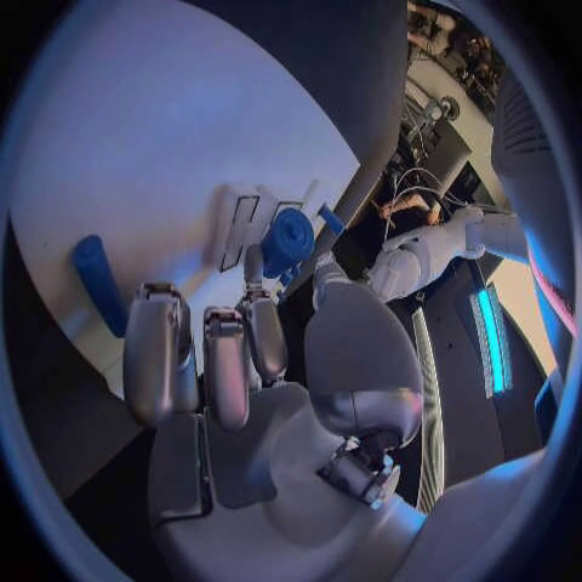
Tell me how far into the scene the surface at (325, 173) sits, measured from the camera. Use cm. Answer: ~18 centimeters
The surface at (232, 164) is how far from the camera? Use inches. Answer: ~3 inches
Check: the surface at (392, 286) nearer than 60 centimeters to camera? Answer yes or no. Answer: Yes
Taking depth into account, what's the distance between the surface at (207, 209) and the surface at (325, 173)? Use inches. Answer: ~6 inches
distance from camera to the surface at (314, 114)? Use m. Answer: ~0.10 meters
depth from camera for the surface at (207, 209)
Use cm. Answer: ~9 centimeters
